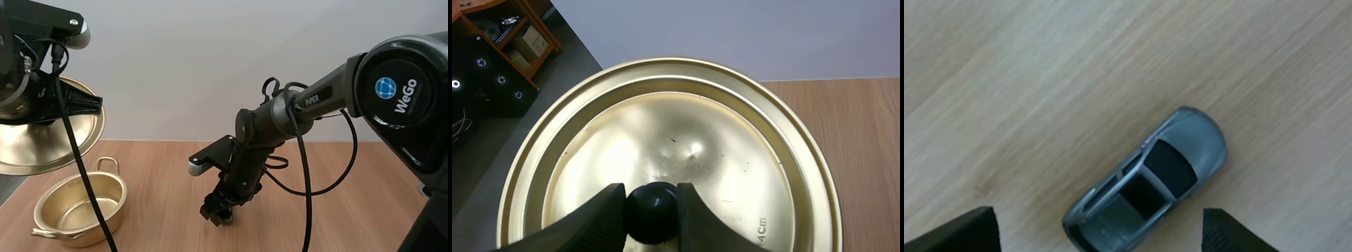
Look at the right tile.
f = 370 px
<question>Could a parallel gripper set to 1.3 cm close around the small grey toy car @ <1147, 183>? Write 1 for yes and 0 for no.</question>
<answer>0</answer>
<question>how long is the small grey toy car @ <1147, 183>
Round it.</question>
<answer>6 cm.</answer>
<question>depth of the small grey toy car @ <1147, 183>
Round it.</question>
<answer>12 cm.</answer>
